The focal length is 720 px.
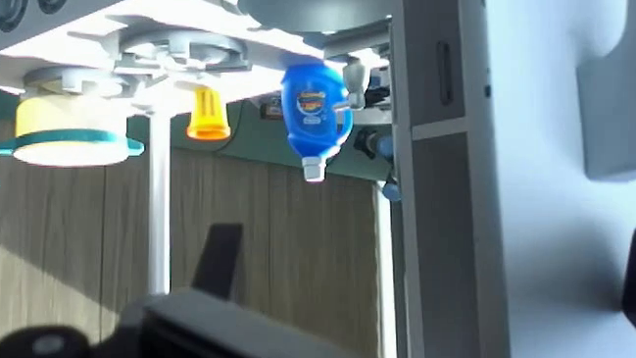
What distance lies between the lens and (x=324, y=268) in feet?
11.518

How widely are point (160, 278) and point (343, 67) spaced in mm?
367

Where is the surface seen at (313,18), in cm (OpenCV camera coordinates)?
(-0.5, -14.2, 62.9)

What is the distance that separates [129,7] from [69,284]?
7.438 feet

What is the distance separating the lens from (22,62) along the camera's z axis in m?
0.763

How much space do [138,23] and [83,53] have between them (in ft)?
0.357

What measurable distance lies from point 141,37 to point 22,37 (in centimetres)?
13.6

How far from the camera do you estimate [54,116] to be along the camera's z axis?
2.591ft

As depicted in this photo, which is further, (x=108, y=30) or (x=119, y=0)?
(x=108, y=30)

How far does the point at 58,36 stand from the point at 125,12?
10.3cm

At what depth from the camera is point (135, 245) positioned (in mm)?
2930

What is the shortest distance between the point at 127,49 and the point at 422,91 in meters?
0.357

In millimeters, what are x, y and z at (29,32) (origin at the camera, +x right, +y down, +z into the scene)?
(-286, -145, 703)

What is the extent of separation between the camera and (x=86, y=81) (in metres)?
0.787

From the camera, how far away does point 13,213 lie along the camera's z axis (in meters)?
2.546

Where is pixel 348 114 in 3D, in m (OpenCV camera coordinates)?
(0.033, -0.071, 0.778)

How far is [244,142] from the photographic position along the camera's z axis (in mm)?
3172

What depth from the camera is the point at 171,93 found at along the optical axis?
84.2cm

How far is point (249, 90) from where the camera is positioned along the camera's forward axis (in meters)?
0.844
